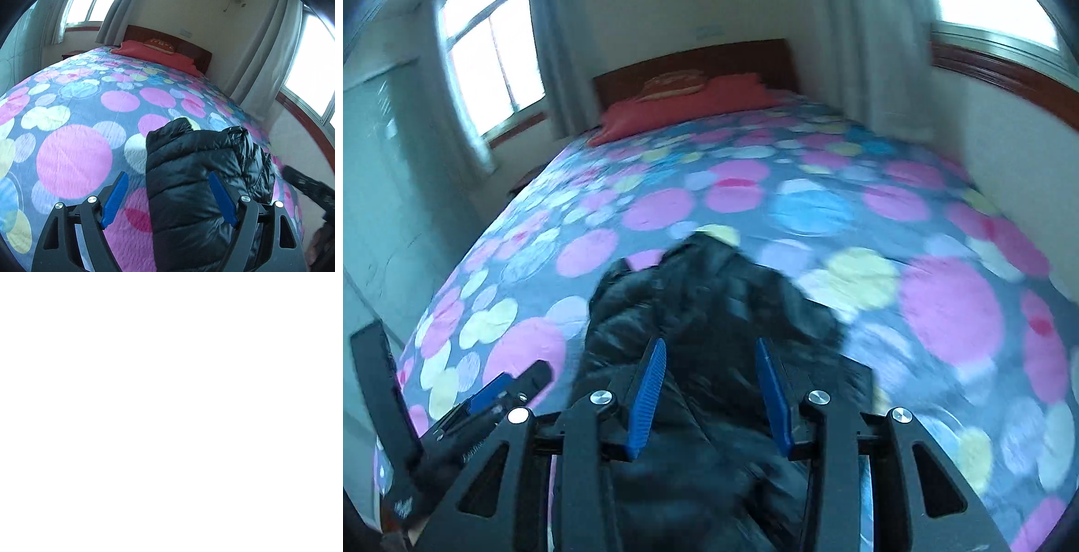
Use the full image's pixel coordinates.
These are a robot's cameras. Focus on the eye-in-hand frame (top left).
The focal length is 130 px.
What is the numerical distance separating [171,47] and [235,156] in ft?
4.675

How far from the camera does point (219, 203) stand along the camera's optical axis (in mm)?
83

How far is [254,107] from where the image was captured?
67.5 cm

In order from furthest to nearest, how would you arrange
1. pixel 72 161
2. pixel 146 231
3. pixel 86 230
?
pixel 72 161 → pixel 146 231 → pixel 86 230

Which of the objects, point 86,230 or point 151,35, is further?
point 151,35

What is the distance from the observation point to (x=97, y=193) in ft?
0.559

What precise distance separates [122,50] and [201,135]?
4.522 ft

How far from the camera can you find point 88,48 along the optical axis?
46.44 inches

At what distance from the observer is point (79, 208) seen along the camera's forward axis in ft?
0.198

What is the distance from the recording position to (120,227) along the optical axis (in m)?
0.149

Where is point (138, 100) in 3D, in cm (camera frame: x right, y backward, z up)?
(-10.4, -42.0, 13.9)

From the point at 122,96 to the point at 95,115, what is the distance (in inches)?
5.69

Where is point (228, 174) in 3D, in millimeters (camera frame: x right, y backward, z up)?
(82, -160, -47)

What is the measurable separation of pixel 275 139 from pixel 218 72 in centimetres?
109.6

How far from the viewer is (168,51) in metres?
1.136

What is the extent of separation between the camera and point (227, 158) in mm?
171

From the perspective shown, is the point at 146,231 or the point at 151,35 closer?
the point at 146,231
